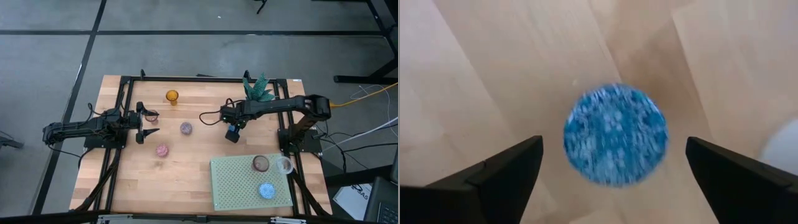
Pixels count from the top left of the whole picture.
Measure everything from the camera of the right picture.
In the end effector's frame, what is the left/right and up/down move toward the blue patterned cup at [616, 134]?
0.000 meters to the left, 0.003 meters up
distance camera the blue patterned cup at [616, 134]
0.115 meters
